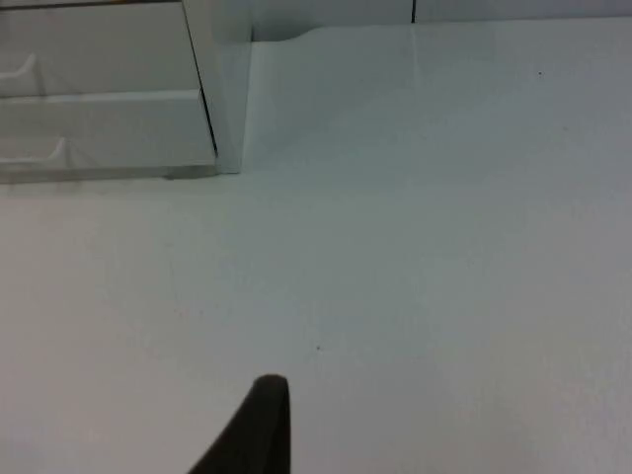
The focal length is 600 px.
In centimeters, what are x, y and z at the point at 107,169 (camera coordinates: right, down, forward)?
(-19.2, -7.9, 56.0)

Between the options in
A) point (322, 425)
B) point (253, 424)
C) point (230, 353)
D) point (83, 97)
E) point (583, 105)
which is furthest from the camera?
point (583, 105)

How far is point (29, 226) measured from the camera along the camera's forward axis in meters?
0.539

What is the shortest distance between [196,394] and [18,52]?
0.947 feet

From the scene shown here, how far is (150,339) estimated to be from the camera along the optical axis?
461mm

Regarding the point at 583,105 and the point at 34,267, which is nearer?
the point at 34,267

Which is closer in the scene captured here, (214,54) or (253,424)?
(253,424)

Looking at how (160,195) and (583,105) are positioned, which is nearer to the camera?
(160,195)

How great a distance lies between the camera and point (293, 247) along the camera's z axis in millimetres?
509

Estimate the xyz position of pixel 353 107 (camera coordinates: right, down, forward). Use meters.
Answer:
(0.039, -0.151, 0.619)

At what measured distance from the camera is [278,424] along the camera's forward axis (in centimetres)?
9.3

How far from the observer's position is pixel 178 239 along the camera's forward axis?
52.1cm

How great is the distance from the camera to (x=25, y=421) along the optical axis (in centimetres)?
42.5

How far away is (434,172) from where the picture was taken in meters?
0.555

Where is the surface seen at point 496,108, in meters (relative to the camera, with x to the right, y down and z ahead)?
(0.181, -0.146, 0.606)

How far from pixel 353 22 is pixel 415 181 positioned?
0.260 meters

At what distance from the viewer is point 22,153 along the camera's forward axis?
535 mm

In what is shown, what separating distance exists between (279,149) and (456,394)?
0.291m

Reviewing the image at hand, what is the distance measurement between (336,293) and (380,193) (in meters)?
0.117

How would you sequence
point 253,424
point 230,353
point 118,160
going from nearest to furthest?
point 253,424 → point 230,353 → point 118,160

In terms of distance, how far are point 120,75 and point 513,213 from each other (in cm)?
34.3

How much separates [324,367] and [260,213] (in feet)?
0.535

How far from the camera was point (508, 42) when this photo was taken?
674mm
